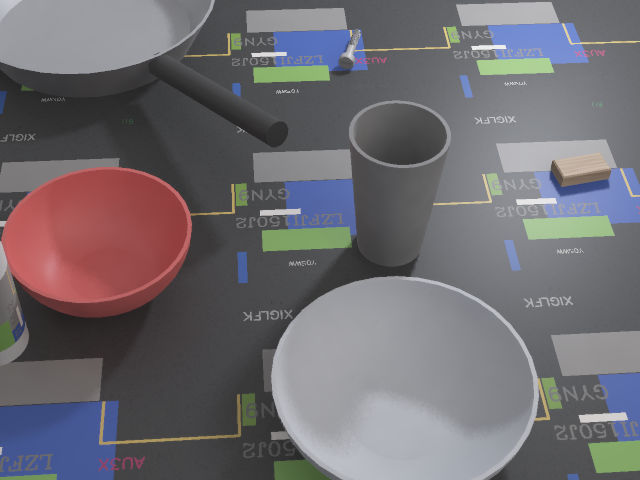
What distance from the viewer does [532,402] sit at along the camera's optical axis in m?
0.666

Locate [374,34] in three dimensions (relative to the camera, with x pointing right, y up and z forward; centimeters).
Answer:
(5.3, 20.0, 101.6)

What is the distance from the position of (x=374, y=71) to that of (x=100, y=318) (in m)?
0.367

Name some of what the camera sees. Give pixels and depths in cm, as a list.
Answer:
- bolt (348, 56): 96.7 cm
- cup (393, 188): 73.6 cm

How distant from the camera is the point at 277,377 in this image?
2.231 feet

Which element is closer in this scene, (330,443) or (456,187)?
(330,443)

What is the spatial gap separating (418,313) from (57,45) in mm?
467

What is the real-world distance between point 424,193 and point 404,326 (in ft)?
0.316

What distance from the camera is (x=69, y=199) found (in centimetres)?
80.7

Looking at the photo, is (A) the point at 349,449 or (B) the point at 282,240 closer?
(A) the point at 349,449

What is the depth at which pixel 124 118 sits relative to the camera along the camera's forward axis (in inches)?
36.38

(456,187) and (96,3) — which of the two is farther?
(96,3)

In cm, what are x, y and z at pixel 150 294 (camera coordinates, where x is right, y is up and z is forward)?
(-11.9, -3.8, 73.4)

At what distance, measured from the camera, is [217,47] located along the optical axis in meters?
0.998

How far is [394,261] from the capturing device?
804 mm

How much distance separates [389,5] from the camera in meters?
1.051

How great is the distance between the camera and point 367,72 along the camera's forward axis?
3.200 feet

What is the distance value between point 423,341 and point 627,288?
17.4 centimetres
